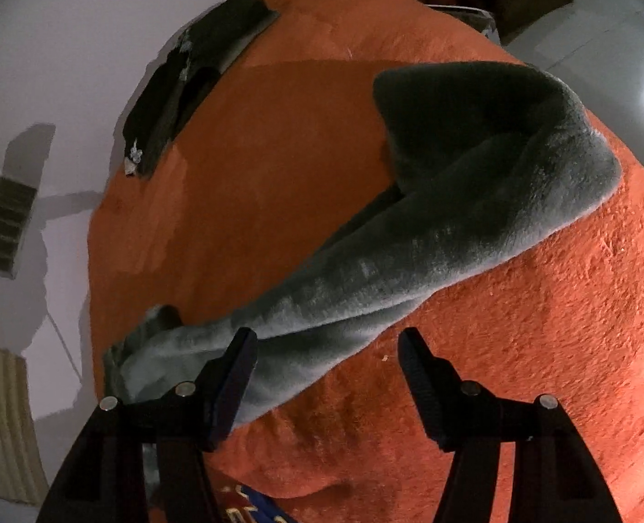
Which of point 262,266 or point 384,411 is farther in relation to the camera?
point 262,266

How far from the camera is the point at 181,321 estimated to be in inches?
13.95

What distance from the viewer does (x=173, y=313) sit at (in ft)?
1.183

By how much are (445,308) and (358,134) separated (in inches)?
6.50

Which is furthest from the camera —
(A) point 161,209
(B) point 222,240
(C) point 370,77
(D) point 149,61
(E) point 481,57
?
(D) point 149,61

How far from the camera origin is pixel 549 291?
13.5cm

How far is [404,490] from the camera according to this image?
0.515 feet

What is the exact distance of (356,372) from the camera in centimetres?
20.2

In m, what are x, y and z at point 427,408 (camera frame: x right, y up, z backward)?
(0.032, -0.045, -0.073)

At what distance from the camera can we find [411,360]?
93 millimetres

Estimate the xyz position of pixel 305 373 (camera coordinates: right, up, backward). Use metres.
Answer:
(-0.013, -0.087, -0.207)

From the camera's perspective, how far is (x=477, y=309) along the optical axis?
163 mm

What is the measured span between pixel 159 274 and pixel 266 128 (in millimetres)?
301

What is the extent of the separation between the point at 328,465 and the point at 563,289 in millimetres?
221

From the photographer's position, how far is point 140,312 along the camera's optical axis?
18.27 inches

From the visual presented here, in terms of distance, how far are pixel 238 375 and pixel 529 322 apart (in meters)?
0.169
